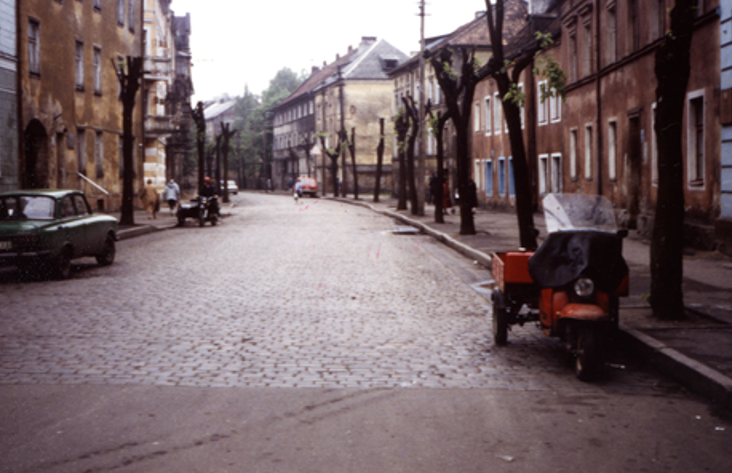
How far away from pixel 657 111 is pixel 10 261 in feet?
31.9

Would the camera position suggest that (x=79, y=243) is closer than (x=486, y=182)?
Yes

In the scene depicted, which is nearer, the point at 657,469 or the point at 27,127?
the point at 657,469

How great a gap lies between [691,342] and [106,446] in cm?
525

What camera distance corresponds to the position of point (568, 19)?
107ft

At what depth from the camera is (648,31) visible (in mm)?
23410

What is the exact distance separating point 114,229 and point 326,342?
389 inches

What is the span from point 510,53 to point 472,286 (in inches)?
1254

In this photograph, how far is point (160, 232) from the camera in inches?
1164

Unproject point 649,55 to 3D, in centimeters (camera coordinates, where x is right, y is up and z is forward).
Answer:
(691, 442, 2326)

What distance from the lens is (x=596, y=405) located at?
6558 millimetres

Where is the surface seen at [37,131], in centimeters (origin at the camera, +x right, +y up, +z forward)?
(-1071, 341, 3086)

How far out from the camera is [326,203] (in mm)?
63295

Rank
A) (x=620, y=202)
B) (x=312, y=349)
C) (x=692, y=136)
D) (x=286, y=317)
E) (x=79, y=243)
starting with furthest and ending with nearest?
(x=620, y=202), (x=692, y=136), (x=79, y=243), (x=286, y=317), (x=312, y=349)

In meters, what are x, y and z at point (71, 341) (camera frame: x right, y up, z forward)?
(-2.82, -1.00, 9.07)

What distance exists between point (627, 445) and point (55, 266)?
11.3 meters

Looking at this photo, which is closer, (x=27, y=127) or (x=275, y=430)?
(x=275, y=430)

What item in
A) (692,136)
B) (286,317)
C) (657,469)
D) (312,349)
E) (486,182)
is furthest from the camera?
(486,182)

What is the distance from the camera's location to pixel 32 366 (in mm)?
7789

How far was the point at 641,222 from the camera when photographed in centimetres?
2178

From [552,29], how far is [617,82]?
10.5 m

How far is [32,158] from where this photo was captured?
3147 centimetres

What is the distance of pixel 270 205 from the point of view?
59621mm
